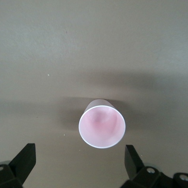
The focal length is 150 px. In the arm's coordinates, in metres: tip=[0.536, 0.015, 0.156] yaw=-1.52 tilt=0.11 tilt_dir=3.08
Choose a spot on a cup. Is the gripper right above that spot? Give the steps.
Cup: pixel (101, 123)
Going straight down, the gripper lands at: (86, 109)
Offset right in the image ≈ 0.034 m
Offset up in the image ≈ -0.029 m
Image right, in the arm's axes = (cos(yaw), sin(yaw)) = (cos(-1.52), sin(-1.52)) = (0.051, -0.999)
Image up, in the arm's axes = (-sin(yaw), cos(yaw)) = (0.999, 0.051)
Move = offset right × image right + offset up × image up = 0.034 × (0.051, -0.999) + (-0.029) × (0.999, 0.051) = (-0.027, -0.035) m
New position = tip + move = (0.536, 0.015) + (-0.027, -0.035) = (0.509, -0.020) m
Length of the move = √((-0.027)² + (-0.035)²) = 0.044 m
Lined up (within 0.02 m)? 0.044 ≥ 0.02, so no
